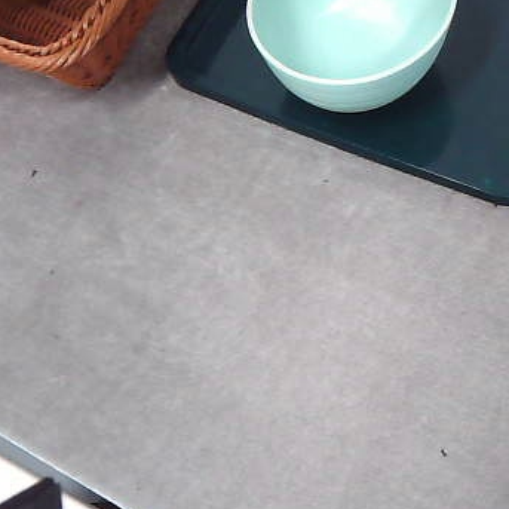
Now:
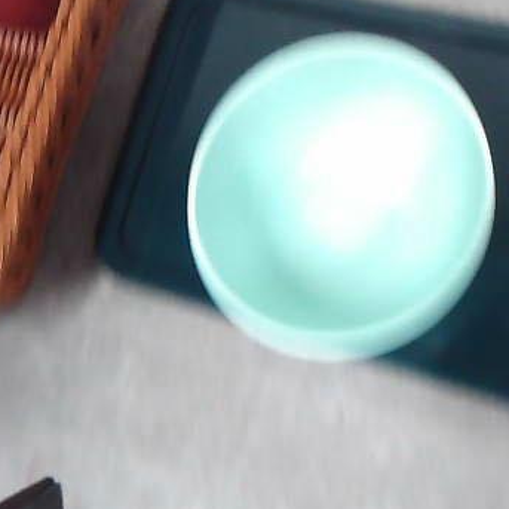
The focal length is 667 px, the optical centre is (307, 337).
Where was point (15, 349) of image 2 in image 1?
[88, 120]
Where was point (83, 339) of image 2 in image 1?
[142, 118]
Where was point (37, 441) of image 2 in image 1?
[90, 181]
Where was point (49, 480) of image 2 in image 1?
on the gripper
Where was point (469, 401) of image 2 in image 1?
[419, 179]
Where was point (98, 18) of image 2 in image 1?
out of view
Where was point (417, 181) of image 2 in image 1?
[406, 30]
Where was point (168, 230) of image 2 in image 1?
[222, 54]
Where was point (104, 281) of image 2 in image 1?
[166, 83]
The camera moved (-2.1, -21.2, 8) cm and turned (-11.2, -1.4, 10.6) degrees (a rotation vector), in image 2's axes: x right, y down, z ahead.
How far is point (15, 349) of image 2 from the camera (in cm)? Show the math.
Same point in image 1: (88, 120)
Lens distortion: small
Without the rotation = (88, 120) rotated by (11.2, 1.4, -10.6) degrees = (38, 15)
Disparity in y = 15 − 349 = -334 px
Pixels from centre = 15 − 337 = -322 px
Depth = (focal length × move down − pixels from centre × move ahead) ÷ disparity = (667 × (-21.2) − (-322) × 8) ÷ (-334) = (-14140.4 − (-2576)) ÷ (-334) = -11564.4 ÷ (-334) = 34.6 cm
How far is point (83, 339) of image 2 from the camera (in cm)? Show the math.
Same point in image 1: (142, 118)
Lens distortion: small
Without the rotation = (142, 118) rotated by (11.2, 1.4, -10.6) degrees = (93, 1)
Disparity in y = 1 − 339 = -338 px
Pixels from centre = 1 − 337 = -336 px
Depth = (focal length × move down − pixels from centre × move ahead) ÷ disparity = (667 × (-21.2) − (-336) × 8) ÷ (-338) = (-14140.4 − (-2688)) ÷ (-338) = -11452.4 ÷ (-338) = 33.9 cm
